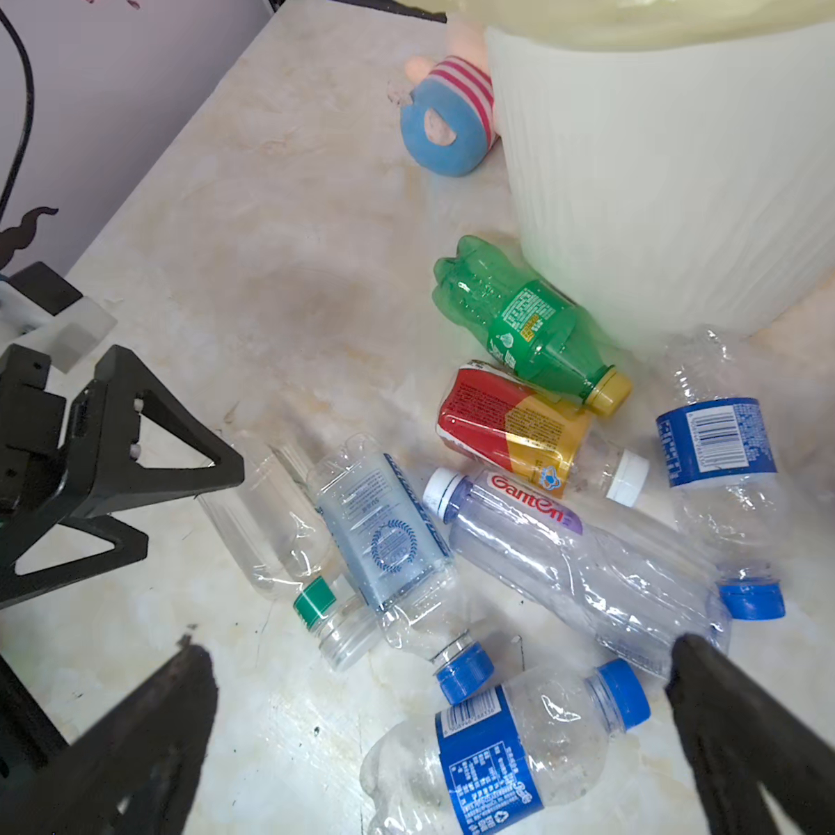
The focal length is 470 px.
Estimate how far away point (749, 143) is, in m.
0.17
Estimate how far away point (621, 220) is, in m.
0.23
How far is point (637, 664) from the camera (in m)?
0.26
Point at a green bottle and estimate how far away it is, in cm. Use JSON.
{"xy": [531, 325], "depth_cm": 30.8}
